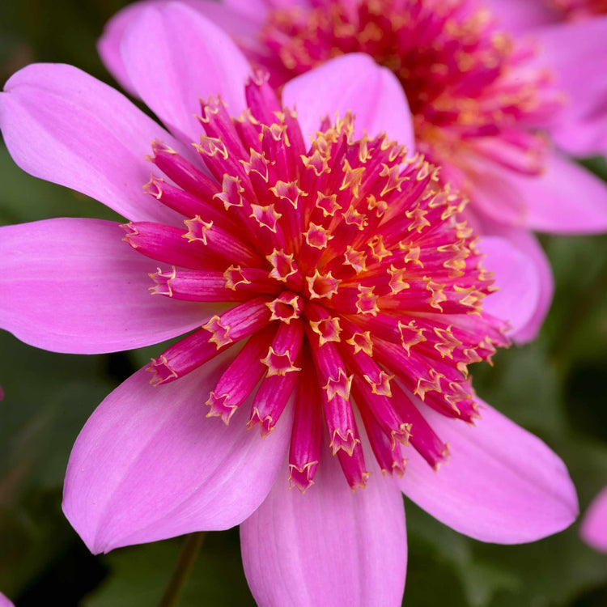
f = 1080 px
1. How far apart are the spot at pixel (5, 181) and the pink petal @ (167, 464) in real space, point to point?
0.079 meters.
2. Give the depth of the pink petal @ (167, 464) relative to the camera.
0.144 meters.
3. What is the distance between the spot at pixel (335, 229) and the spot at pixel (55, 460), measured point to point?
0.061 meters.
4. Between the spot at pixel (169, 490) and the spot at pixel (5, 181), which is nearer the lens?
The spot at pixel (169, 490).
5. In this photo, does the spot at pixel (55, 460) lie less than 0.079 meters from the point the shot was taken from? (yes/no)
No.
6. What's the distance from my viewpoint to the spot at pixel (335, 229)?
0.154 meters.
